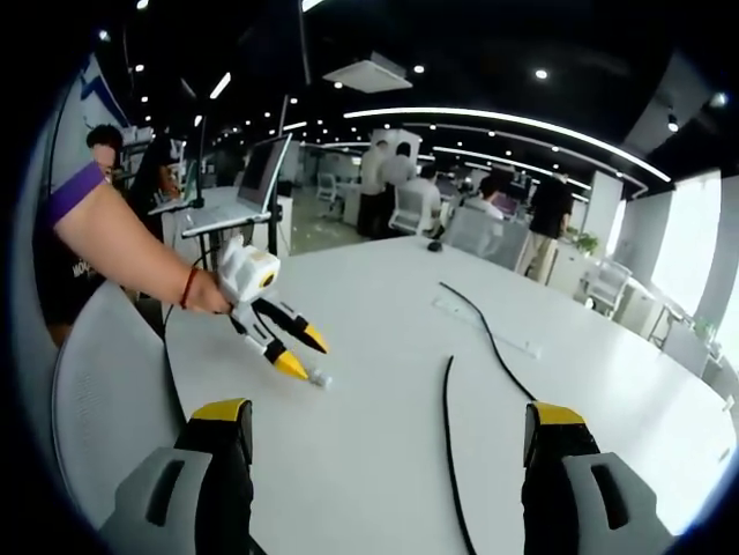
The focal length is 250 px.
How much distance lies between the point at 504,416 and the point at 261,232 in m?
2.146

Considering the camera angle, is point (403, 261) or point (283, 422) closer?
point (283, 422)

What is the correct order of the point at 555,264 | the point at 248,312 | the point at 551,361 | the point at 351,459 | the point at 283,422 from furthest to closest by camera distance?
the point at 555,264
the point at 551,361
the point at 248,312
the point at 283,422
the point at 351,459

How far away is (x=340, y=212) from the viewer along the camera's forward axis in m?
4.739

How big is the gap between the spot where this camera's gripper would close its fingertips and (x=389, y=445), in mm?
186

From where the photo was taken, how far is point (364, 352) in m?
0.412

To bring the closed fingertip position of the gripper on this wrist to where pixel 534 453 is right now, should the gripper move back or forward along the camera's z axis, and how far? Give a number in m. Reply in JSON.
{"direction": "back", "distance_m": 0.062}

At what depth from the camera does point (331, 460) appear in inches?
8.88

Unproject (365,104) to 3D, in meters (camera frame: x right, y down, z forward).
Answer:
(-0.299, -3.661, 3.900)

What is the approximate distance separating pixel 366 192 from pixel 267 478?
3587mm

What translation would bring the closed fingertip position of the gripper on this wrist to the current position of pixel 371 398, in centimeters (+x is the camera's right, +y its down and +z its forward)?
(-1.7, 9.5, 19.7)

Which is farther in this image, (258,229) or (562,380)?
(258,229)

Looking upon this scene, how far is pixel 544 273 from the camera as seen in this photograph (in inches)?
92.72

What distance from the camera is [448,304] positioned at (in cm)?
62.2

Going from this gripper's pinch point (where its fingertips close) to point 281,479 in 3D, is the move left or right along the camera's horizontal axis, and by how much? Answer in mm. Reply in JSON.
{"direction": "left", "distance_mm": 111}

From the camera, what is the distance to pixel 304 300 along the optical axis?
1.742ft

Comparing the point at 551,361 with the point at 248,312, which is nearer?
the point at 248,312

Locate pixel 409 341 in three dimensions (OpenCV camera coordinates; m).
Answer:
(0.055, 0.103, 0.459)

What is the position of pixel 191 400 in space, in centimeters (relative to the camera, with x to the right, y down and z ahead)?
(-26.4, 15.7, 23.7)

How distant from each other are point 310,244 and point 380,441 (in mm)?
3133

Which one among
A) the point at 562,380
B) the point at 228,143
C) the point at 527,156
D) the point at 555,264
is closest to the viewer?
the point at 562,380

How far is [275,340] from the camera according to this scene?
29.8cm

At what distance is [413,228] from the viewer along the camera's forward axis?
114.02 inches

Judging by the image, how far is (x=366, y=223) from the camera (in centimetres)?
362.1

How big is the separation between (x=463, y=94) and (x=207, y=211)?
3.921 meters

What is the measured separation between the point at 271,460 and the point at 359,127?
5.805m

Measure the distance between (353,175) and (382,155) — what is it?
1.673 m
